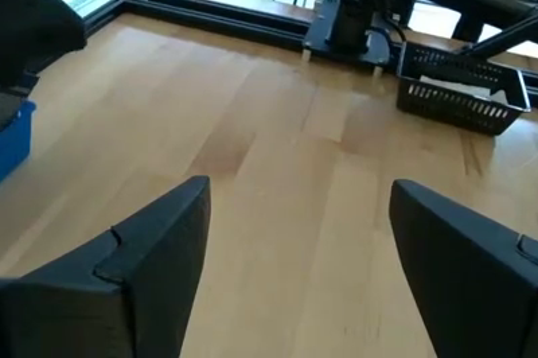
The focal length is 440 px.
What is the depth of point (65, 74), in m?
0.548
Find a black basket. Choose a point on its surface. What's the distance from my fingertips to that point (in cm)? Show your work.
Where the fingertips would meet: pixel (299, 196), depth ≈ 11.0 cm
Black basket: pixel (441, 104), depth ≈ 53.5 cm
Forward = object depth - fingertip depth = 53.5 - 11.0 = 42.5 cm
Right of the fingertips ≈ 21.4 cm
Down from the fingertips ≈ -3.8 cm
Total distance = √(forward² + right² + down²) = √(42.5² + 21.4² + (-3.8)²) = 47.7 cm
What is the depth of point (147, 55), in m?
0.608
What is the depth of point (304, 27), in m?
0.697
